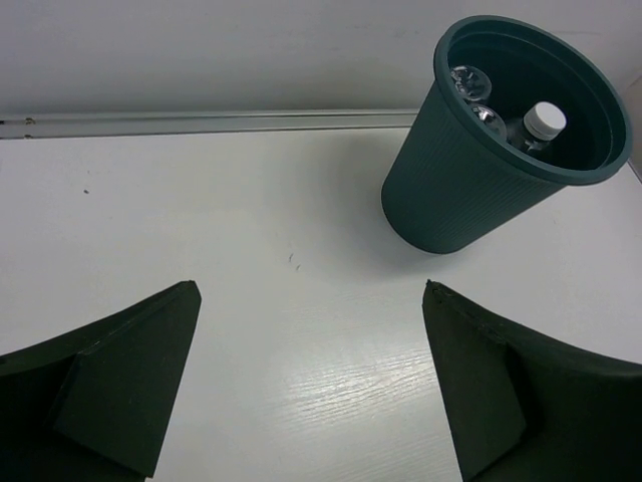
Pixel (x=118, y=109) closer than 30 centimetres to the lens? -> no
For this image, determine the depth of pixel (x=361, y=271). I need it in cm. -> 54.2
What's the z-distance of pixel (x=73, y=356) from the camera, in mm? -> 78
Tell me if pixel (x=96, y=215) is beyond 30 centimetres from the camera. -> yes
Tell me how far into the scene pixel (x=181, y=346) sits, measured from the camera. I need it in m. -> 0.133
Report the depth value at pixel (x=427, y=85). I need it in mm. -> 726
